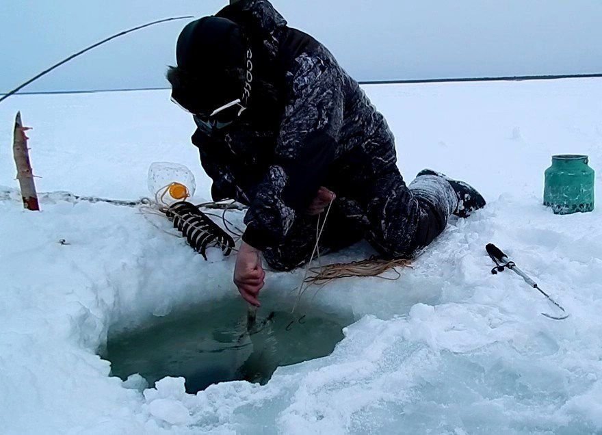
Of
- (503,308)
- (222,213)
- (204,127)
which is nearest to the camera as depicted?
(503,308)

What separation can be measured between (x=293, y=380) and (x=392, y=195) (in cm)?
90

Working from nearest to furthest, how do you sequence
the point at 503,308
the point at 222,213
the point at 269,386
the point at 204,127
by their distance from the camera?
the point at 269,386 < the point at 503,308 < the point at 204,127 < the point at 222,213

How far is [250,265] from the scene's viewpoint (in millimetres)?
1465

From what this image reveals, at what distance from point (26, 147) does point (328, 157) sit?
4.71 ft

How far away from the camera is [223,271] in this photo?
6.36ft

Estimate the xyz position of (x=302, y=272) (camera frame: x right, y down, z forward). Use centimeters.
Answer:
(1, 21, 194)

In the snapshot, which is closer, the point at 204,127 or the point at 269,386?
the point at 269,386

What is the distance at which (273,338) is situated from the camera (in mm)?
1687

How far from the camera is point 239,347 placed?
165 centimetres

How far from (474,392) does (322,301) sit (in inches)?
29.4

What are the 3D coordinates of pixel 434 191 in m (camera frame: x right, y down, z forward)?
(0.56, -0.11, 2.15)

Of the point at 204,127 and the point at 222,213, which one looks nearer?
the point at 204,127

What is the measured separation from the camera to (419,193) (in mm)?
2117

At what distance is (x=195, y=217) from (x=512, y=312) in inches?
49.0

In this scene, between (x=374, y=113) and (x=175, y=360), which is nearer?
(x=175, y=360)

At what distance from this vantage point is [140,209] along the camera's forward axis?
7.55 feet

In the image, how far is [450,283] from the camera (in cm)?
168

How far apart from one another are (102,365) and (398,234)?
42.6 inches

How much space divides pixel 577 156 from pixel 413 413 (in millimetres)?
1676

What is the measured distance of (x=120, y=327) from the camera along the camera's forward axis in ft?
5.70

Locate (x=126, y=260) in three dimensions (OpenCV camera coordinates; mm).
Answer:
(-629, 157, 1870)

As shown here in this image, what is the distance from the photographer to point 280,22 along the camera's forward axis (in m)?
1.56
